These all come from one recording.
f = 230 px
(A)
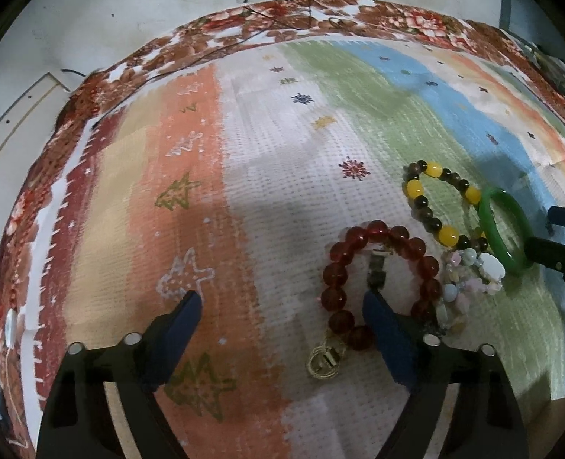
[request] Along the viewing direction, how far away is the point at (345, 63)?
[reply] Around 26.4 centimeters.
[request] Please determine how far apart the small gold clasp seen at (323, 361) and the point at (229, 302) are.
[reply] Around 5.9 centimeters.
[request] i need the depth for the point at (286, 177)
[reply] Around 15.7 centimeters.
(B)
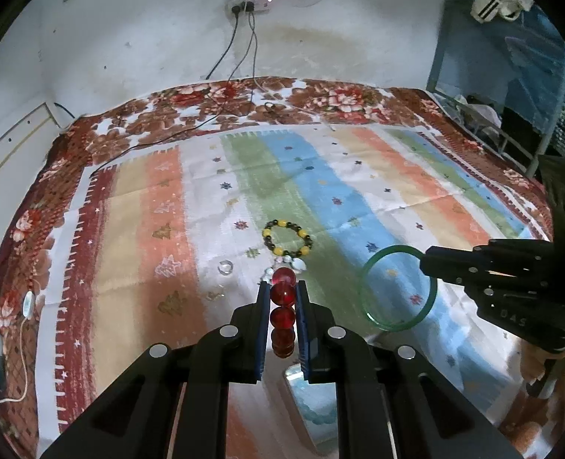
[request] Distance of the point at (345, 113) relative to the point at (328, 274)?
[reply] Around 76.4 centimeters.
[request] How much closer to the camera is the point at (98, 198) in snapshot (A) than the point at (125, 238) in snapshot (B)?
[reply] 14.7 centimeters.
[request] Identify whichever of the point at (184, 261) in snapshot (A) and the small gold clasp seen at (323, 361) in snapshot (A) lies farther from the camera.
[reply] The point at (184, 261) in snapshot (A).
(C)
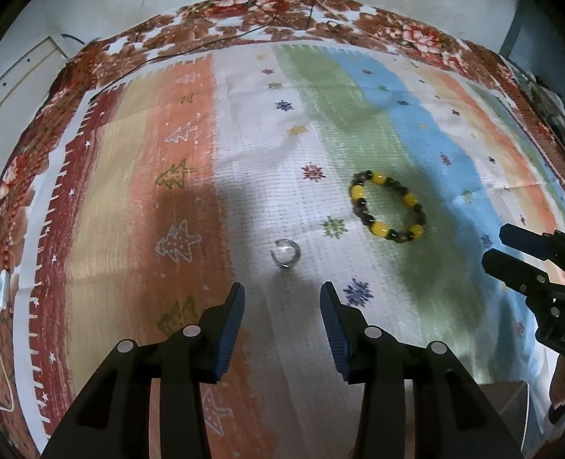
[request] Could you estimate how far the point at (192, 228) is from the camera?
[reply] Around 18.0 centimeters.
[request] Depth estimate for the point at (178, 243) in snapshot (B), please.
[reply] Around 33.7 centimeters.
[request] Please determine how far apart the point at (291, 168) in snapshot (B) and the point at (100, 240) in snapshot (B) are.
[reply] Around 43.3 centimeters.
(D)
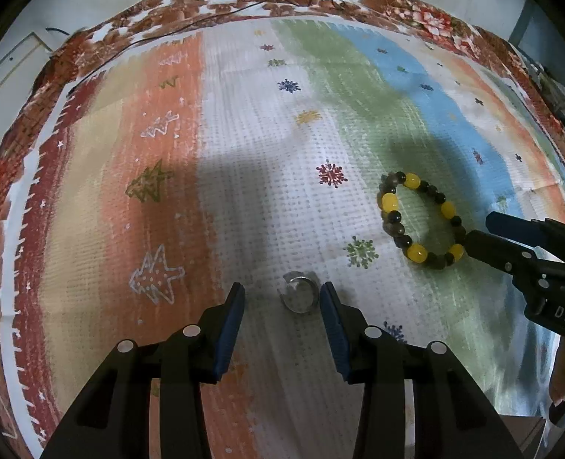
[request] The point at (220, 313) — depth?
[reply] Around 9.1 centimeters.
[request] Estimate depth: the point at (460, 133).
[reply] Around 19.0 centimeters.
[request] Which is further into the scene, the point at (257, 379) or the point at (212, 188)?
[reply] The point at (212, 188).
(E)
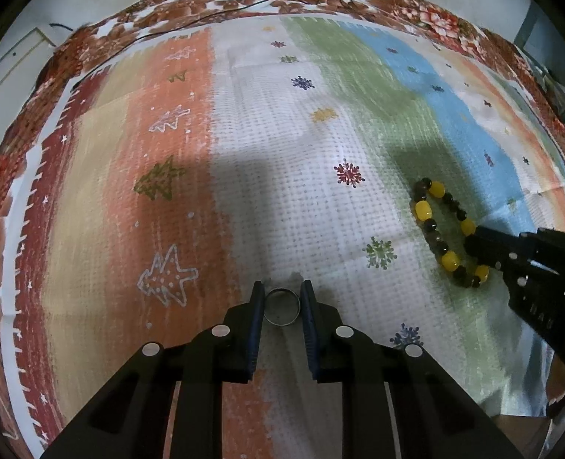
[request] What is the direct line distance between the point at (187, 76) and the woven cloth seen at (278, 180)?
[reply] Around 18.0 centimeters.
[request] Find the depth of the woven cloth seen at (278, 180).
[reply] Around 14.6 centimeters.
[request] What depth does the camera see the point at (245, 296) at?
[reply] Around 12.0 centimeters.
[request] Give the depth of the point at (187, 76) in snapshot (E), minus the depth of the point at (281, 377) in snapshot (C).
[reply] 6.4 centimeters.
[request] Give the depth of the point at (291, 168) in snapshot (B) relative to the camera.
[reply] Around 51.0 centimeters.
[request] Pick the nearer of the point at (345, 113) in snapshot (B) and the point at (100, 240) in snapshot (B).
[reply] The point at (100, 240) in snapshot (B).
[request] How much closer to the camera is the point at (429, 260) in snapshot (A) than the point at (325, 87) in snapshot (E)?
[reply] 8.1 centimeters.
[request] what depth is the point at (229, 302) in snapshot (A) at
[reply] Around 11.9 centimeters.
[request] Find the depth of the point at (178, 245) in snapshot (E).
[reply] Around 12.8 centimeters.
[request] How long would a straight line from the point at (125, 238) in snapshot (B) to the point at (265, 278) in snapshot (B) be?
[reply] Around 26.1 centimeters.
